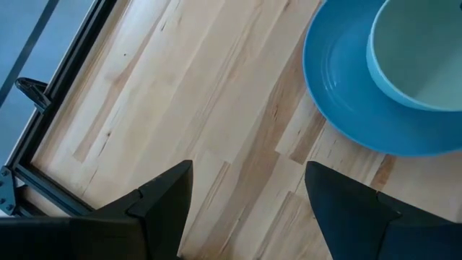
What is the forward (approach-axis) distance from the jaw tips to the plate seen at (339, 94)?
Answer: Moving straight along its axis, the tool tip reaches the level of the plate seen at (339, 94) after 22.0 cm.
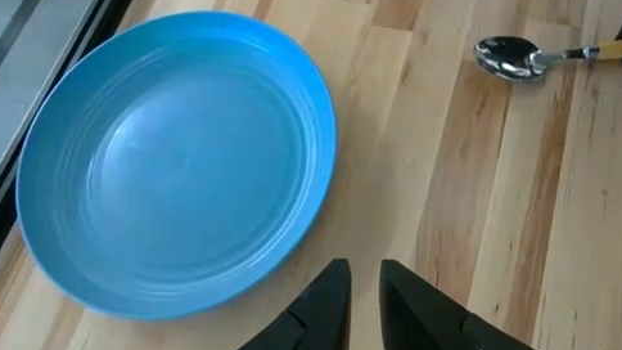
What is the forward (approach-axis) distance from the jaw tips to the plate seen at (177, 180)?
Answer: Moving straight along its axis, the tool tip reaches the level of the plate seen at (177, 180) after 22.1 cm.
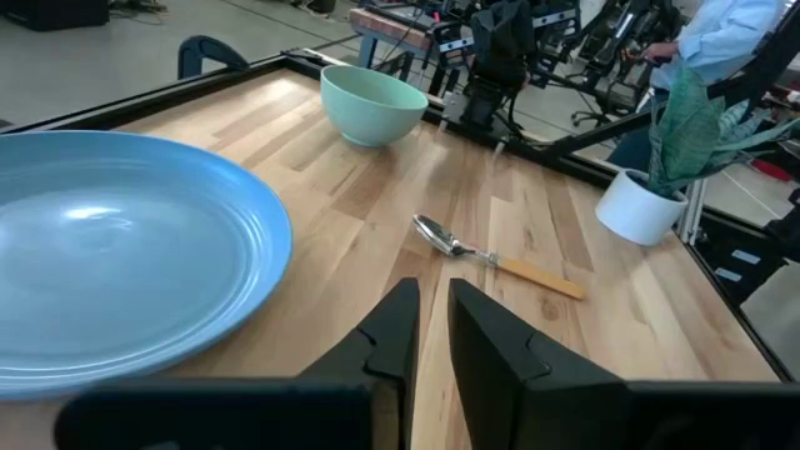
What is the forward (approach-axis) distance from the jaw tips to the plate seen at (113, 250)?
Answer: Moving straight along its axis, the tool tip reaches the level of the plate seen at (113, 250) after 16.7 cm.
